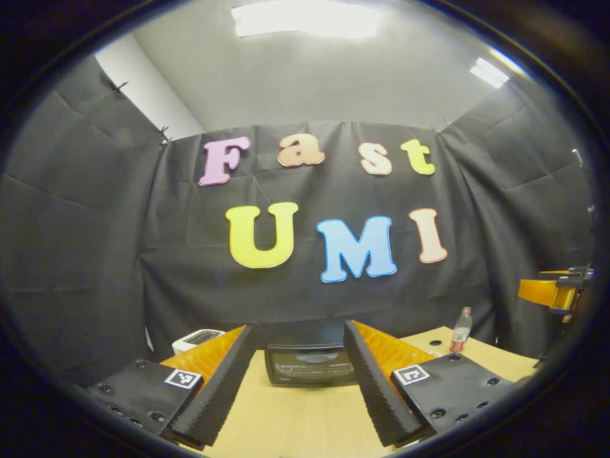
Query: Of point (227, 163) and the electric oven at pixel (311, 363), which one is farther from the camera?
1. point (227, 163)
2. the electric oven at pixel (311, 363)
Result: 1.
